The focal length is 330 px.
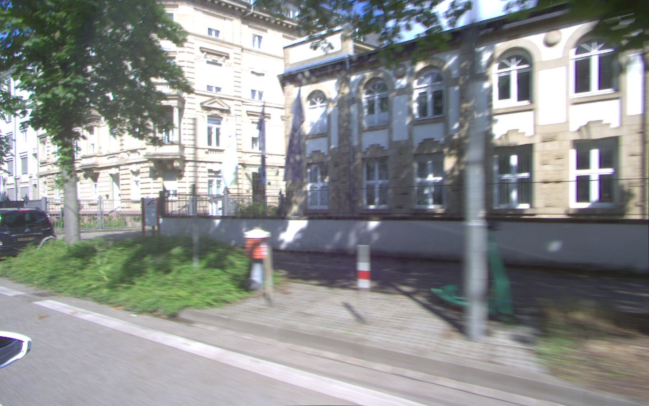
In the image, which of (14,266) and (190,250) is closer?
(190,250)

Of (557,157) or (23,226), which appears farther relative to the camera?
(557,157)

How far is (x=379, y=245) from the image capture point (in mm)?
8659

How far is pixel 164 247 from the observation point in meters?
6.32

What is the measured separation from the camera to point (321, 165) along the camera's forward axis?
1734 centimetres

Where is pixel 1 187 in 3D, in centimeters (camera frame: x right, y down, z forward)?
(-3898, -245, 3998)

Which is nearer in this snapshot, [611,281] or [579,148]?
[611,281]

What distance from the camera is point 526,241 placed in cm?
701

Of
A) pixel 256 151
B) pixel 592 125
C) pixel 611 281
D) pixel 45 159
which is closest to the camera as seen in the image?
pixel 611 281

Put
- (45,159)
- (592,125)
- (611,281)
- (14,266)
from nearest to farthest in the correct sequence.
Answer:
(611,281)
(14,266)
(592,125)
(45,159)

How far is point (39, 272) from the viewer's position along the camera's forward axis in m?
7.56

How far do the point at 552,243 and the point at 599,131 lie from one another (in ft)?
22.9

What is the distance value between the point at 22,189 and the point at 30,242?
112ft

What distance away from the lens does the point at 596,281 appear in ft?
19.5

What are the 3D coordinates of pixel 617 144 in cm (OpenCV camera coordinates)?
(974, -207, 1105)

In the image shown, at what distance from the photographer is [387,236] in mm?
8535

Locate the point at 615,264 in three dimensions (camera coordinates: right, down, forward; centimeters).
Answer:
(550, 101, 629)

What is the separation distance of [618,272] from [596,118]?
736 centimetres

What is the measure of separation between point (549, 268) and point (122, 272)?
27.9ft

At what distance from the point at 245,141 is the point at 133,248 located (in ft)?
65.4

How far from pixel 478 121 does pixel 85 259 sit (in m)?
8.28

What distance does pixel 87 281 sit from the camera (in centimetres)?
657

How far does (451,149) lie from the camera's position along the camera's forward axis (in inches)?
528
